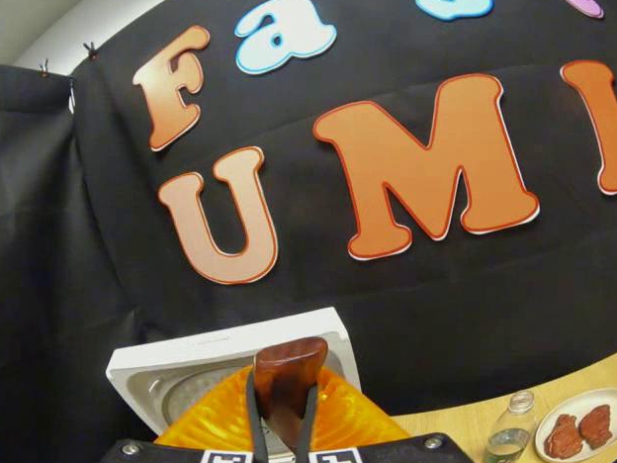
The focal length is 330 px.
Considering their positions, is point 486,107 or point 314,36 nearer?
point 486,107

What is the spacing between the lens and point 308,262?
0.63m

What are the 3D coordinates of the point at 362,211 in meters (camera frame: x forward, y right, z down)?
(0.572, 0.099, -0.041)

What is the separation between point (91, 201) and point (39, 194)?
188 mm

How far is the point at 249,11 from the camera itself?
0.58m

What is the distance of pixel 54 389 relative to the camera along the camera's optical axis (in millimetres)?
498

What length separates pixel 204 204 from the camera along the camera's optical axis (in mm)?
695

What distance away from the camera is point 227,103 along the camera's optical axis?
0.64 metres

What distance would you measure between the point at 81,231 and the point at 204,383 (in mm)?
788

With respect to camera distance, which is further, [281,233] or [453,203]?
[281,233]

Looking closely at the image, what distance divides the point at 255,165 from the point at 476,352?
0.63 metres

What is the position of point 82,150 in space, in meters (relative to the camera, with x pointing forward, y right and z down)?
(0.799, -0.719, -0.292)

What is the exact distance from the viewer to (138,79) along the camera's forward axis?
2.319 ft

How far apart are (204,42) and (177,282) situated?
2.367 feet

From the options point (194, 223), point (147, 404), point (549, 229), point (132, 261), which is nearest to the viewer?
point (147, 404)

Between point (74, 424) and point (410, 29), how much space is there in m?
1.30

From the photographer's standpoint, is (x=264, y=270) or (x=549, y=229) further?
(x=264, y=270)

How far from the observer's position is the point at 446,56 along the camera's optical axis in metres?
0.48

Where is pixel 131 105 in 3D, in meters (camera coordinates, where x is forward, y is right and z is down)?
(0.734, -0.498, -0.408)

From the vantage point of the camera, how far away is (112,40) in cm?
74.3

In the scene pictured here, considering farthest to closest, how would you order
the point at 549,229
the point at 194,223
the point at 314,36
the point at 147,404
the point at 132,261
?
the point at 132,261, the point at 194,223, the point at 314,36, the point at 549,229, the point at 147,404

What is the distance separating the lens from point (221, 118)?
645 millimetres

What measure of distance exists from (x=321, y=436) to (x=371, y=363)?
610 mm
